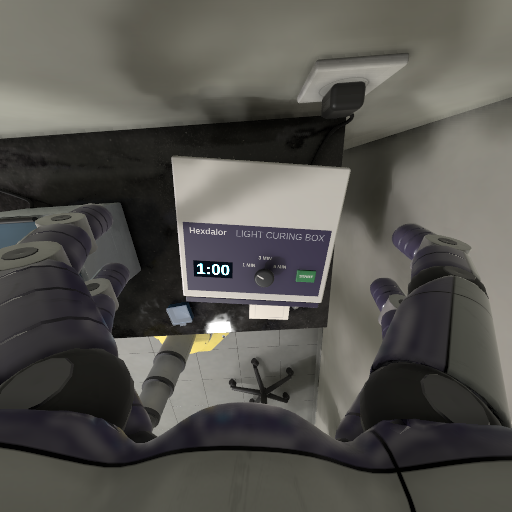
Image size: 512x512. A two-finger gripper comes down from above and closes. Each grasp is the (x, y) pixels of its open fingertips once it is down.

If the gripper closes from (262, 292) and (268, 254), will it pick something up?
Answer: Yes

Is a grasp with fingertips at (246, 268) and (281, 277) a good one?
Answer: Yes

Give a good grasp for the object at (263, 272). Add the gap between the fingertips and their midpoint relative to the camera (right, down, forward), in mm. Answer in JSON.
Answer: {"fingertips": [[245, 275], [281, 272]], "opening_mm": 47, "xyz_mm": [10, 24, 260]}

